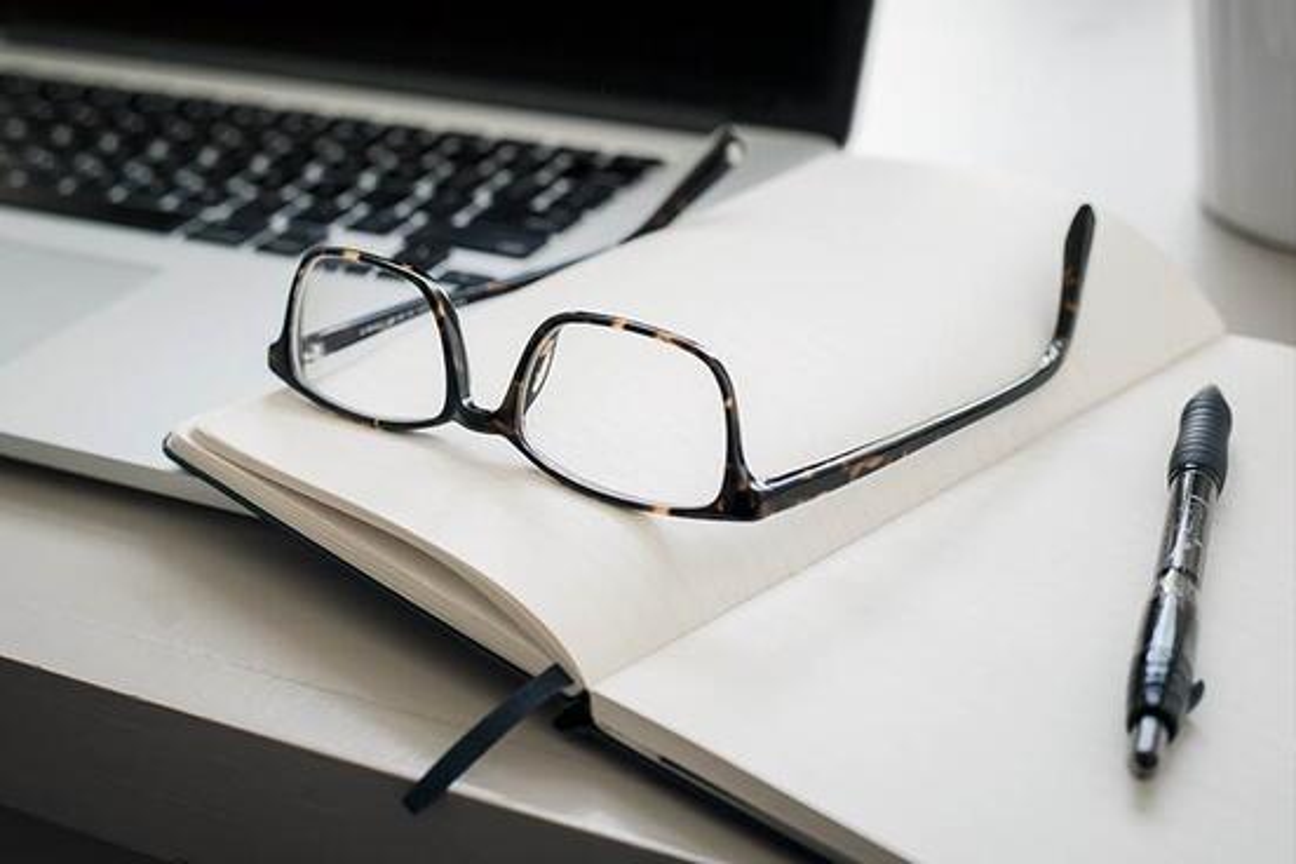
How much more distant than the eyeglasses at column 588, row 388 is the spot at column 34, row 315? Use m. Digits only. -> 0.097
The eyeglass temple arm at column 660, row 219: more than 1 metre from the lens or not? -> No
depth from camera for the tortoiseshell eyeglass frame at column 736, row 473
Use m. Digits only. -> 0.495
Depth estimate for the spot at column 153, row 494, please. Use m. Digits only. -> 0.567
